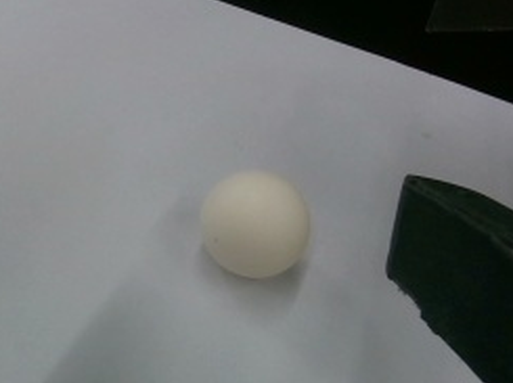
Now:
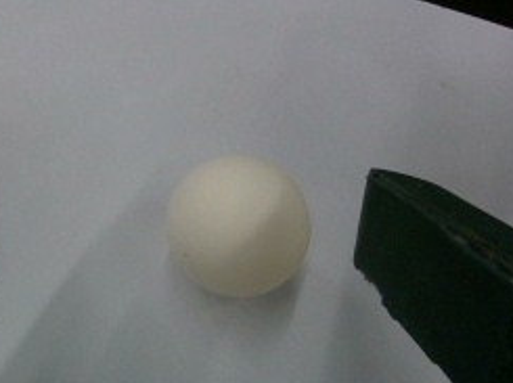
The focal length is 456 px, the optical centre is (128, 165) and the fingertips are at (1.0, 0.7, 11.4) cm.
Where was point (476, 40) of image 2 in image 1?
[456, 101]
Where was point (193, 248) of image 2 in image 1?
[222, 234]
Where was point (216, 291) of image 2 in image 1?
[237, 271]
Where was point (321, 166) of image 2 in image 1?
[323, 188]
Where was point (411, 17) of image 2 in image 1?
[401, 79]
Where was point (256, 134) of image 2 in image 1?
[269, 163]
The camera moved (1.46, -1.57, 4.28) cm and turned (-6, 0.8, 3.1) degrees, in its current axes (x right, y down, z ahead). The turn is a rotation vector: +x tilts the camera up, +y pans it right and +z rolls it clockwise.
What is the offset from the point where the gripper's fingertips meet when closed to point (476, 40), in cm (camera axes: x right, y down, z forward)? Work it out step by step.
In image 1: (456, 101)
Lens distortion: small
Corrected for the turn = (456, 101) rotated by (6, -0.8, -3.1) degrees = (448, 34)
Parallax in x = 448 - 476 = -28 px
Pixels from centre = 448 - 128 = 320 px
Depth = (focal length * move right - pixels from centre * move ahead) / parallax = (456 * 1.46 - 320 * 4.28) / (-28) = (665.76 - 1369.6) / (-28) = -703.84 / (-28) = 25.1 cm
Right of the camera ≈ 19.4 cm
Down from the camera ≈ -7.0 cm
Offset = (right, down, depth) - fingertips = (19.4, -7.0, 25.1) - (1.0, 0.7, 11.4) = (18.4, -7.7, 13.7) cm
Would closing now pinch that exact spot? no
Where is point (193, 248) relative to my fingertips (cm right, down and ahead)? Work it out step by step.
In image 1: (222, 234)
Lens distortion: small
Corrected for the turn = (222, 234) rotated by (6, -0.8, -3.1) degrees = (217, 181)
Parallax in y = 181 - 248 = -67 px
Pixels from centre = 181 - 165 = 16 px
Depth = (focal length * move down - pixels from centre * move ahead) / parallax = (456 * (-1.57) - 16 * 4.28) / (-67) = (-715.92 - 68.48) / (-67) = -784.4 / (-67) = 11.7 cm
Right of the camera = (x - centre x) * depth / focal length = (193 - 128) * 11.7 / 456 = 1.7 cm
Down from the camera = (y - centre y) * depth / focal length = (248 - 165) * 11.7 / 456 = 2.1 cm
Offset = (right, down, depth) - fingertips = (1.7, 2.1, 11.7) - (1.0, 0.7, 11.4) = (0.7, 1.4, 0.3) cm
Would closing now pinch that exact spot? maybe
